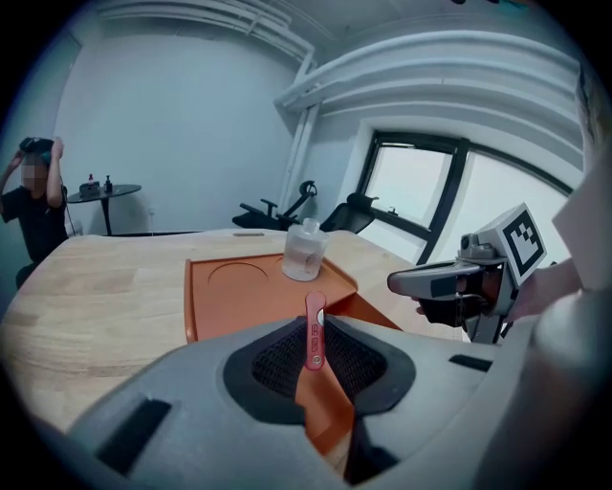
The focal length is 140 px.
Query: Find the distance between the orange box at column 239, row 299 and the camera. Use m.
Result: 0.155m
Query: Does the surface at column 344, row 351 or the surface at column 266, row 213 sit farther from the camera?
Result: The surface at column 266, row 213
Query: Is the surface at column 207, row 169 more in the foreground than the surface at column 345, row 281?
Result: No
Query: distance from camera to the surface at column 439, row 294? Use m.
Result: 0.109m
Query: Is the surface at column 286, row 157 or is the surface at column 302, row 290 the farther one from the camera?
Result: The surface at column 286, row 157
